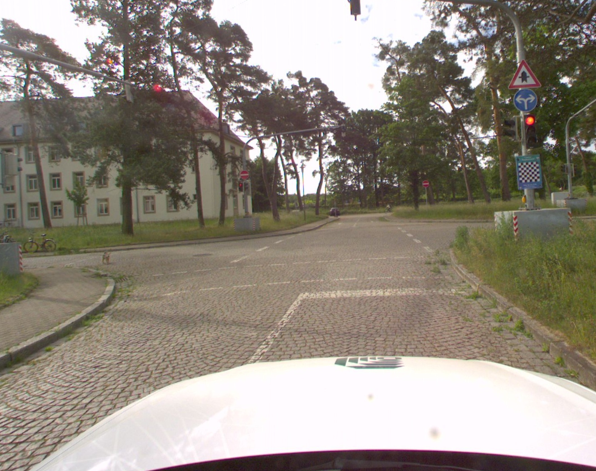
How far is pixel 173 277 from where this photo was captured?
11.8m

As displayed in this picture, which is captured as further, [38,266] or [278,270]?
[38,266]

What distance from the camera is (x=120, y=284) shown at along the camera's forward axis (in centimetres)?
1191

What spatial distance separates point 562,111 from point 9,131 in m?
65.6

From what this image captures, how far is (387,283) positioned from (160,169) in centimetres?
1883

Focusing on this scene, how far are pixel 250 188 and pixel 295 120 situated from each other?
6.97 metres

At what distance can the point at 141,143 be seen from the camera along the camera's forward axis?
2646cm

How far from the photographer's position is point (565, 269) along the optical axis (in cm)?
564

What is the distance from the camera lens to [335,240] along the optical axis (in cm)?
1831

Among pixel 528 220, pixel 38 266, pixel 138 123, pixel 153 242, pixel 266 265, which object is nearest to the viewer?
pixel 528 220

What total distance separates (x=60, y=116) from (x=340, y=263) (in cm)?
4243

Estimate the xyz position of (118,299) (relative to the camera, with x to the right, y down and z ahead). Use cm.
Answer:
(-365, 128, 948)

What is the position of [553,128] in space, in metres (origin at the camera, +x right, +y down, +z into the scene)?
(24.53, -10.07, 35.17)

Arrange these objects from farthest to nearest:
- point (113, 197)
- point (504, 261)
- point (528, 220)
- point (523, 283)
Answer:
point (113, 197) → point (528, 220) → point (504, 261) → point (523, 283)

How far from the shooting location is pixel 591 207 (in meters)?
24.2

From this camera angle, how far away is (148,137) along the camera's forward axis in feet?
86.6

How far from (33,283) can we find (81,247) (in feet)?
47.6

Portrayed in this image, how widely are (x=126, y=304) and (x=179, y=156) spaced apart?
62.3ft

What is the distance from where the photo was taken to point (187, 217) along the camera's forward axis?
53879 mm

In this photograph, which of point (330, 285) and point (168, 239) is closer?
point (330, 285)

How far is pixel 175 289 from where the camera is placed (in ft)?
31.3

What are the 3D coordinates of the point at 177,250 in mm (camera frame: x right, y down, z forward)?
(-5097, 585, 19285)

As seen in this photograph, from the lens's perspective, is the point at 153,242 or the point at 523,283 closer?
the point at 523,283
